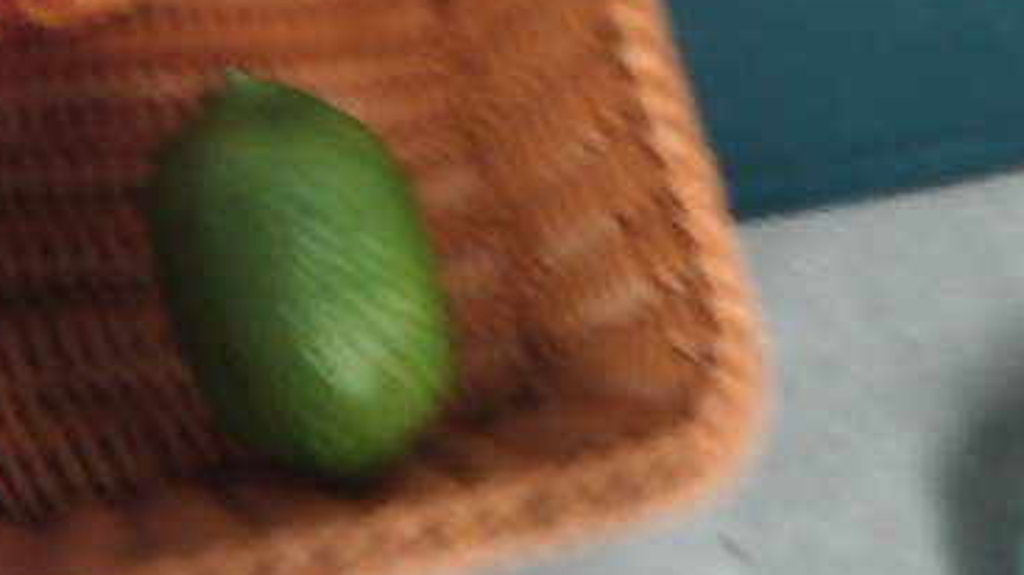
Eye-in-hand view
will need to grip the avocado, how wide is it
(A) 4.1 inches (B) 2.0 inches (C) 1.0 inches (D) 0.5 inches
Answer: B
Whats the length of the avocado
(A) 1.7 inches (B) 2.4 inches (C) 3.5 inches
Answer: C
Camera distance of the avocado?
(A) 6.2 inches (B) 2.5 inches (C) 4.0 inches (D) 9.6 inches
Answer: D
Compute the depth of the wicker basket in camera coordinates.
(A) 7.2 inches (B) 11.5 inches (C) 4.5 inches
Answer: B
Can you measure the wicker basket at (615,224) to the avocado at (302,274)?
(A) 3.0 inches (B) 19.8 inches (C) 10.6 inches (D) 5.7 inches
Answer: A
